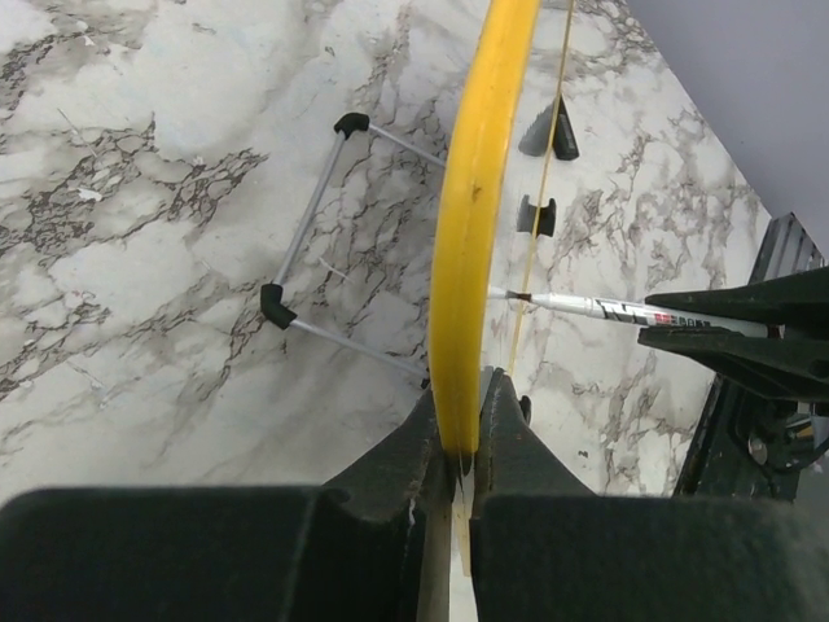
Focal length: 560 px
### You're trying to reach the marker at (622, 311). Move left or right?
right

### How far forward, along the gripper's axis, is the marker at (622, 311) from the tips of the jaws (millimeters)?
90 millimeters

